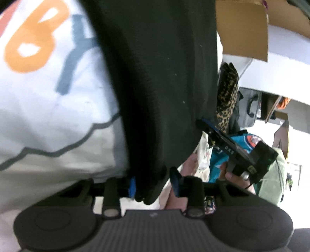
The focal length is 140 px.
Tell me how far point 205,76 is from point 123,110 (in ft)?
0.683

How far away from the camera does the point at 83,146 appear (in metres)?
0.085

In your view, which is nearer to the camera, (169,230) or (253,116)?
(169,230)

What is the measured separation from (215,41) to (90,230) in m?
0.387

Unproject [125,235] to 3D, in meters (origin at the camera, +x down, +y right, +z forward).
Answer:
(0.038, -0.012, 0.047)

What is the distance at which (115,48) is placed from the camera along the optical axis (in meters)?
0.080

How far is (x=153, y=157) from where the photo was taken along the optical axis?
0.437ft

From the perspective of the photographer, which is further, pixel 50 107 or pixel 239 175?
pixel 239 175

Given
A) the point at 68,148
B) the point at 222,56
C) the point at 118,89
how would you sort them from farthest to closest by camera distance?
1. the point at 222,56
2. the point at 118,89
3. the point at 68,148

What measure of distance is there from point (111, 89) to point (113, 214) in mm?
81

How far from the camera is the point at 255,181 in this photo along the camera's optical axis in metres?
0.268

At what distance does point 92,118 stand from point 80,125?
0.010 metres

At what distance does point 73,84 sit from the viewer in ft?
0.228

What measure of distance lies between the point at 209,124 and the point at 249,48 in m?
0.393

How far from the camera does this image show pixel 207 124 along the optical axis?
0.979ft

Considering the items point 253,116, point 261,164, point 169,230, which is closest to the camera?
point 169,230

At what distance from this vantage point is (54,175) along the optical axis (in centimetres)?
7.2

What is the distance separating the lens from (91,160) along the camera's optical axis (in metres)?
0.096

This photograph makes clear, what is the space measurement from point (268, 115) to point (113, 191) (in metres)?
1.126

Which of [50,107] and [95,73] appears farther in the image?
[95,73]

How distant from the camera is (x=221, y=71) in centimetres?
43.0

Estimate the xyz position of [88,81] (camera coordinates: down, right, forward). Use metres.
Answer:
(-0.036, -0.043, 0.078)

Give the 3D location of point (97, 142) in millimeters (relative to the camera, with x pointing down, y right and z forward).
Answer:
(3, -42, 95)
